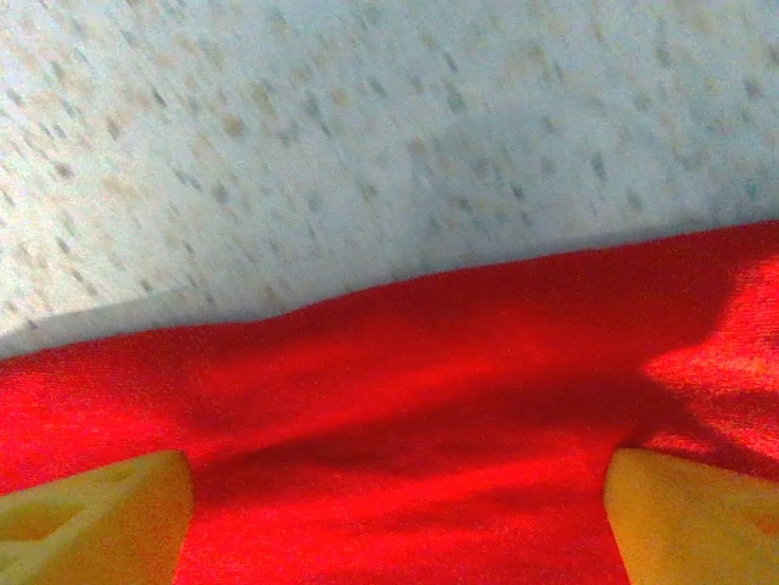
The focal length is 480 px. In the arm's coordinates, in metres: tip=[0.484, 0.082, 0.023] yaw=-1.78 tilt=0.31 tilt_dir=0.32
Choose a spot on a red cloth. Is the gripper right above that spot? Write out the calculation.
Red cloth: at (422, 429)
Going straight down, the gripper lands at: (403, 457)
Gap right in the image: about 0.005 m
Gap up in the image: about 0.006 m
Image right, in the arm's axes = (cos(yaw), sin(yaw)) = (cos(-1.78), sin(-1.78)) = (-0.208, -0.978)
Image up, in the arm's axes = (-sin(yaw), cos(yaw)) = (0.978, -0.208)
Move = gap right * image right + gap up * image up = 0.005 * (-0.208, -0.978) + 0.006 * (0.978, -0.208) = (0.005, -0.006) m
Target = tip + move = (0.484, 0.082) + (0.005, -0.006) = (0.489, 0.076) m
Distance to move = sqrt(0.005^2 + (-0.006)^2) = 0.008 m
Lined up (within 0.02 m)? 0.008 < 0.02, so yes
